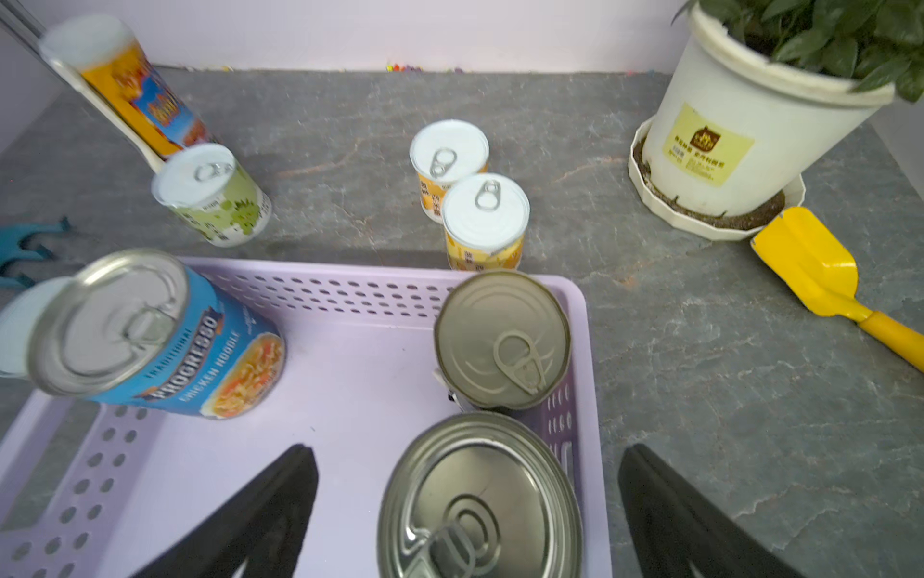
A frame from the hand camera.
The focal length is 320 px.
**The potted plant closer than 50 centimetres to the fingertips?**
yes

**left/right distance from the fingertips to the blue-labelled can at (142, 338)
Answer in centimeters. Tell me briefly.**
About 18.2 centimetres left, I think.

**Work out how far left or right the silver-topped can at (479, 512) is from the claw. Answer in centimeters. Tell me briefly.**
Estimate: 0.6 centimetres right.

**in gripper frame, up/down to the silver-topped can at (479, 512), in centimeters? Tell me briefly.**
Just 5.8 centimetres down.

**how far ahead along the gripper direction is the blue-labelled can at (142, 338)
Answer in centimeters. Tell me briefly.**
8.5 centimetres.

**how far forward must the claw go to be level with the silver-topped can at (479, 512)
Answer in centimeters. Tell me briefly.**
That'd be 2.1 centimetres.

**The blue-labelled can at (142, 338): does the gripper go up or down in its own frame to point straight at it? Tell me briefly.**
The gripper should go down.

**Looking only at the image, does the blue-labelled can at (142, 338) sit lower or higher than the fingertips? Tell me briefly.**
The blue-labelled can at (142, 338) is higher in the image.

